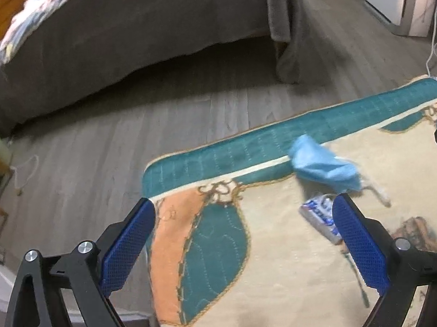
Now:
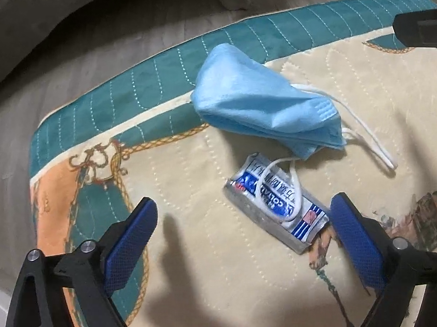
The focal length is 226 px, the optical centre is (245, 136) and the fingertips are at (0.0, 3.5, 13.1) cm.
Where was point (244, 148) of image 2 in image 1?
[310, 188]
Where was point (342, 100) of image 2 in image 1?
[361, 164]
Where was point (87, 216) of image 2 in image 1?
[207, 223]
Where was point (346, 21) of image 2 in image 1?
[369, 115]
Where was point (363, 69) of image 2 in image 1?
[376, 146]
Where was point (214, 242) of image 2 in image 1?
[291, 237]
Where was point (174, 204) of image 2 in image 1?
[270, 217]
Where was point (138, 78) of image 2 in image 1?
[248, 145]
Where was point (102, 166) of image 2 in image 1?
[225, 194]
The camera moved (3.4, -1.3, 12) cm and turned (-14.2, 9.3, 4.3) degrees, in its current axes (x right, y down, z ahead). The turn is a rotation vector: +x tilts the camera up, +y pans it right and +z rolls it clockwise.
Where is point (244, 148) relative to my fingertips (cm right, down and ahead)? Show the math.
Same point in image 1: (310, 188)
Lens distortion: too large to triangulate
Depth ≈ 13.0 cm
Right of the camera = (x − centre x) × depth ÷ focal length = (244 − 245) × 13.0 ÷ 226 = -0.1 cm
Down from the camera = (y − centre y) × depth ÷ focal length = (148 − 136) × 13.0 ÷ 226 = 0.7 cm
From the fingertips = (right, down, depth) − fingertips = (-0.1, 0.7, 13.0) − (0.0, 3.5, 13.1) = (-0.1, -2.8, -0.1) cm
Between the fingers? no
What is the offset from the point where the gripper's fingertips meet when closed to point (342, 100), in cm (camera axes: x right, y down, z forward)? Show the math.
Same point in image 1: (361, 164)
Lens distortion: too large to triangulate
Depth ≈ 13.5 cm
Right of the camera ≈ 6.3 cm
Down from the camera ≈ -2.3 cm
From the fingertips = (right, down, depth) − fingertips = (6.3, -2.3, 13.5) − (0.0, 3.5, 13.1) = (6.3, -5.8, 0.4) cm
Between the fingers? no
